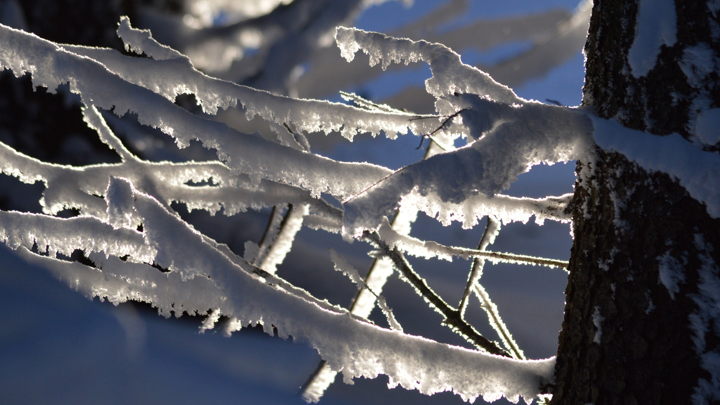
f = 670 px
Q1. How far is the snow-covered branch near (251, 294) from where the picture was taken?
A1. About 580 mm

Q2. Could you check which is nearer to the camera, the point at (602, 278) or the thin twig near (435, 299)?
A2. The point at (602, 278)

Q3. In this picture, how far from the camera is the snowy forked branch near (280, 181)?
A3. About 625 mm

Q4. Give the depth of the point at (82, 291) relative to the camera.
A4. About 684 mm

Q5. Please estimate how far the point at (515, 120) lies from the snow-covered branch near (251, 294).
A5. About 269 mm

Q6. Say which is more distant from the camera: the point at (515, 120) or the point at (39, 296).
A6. The point at (39, 296)

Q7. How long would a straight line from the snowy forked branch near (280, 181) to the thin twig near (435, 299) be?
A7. About 207 mm

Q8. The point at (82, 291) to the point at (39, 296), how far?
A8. About 39 mm

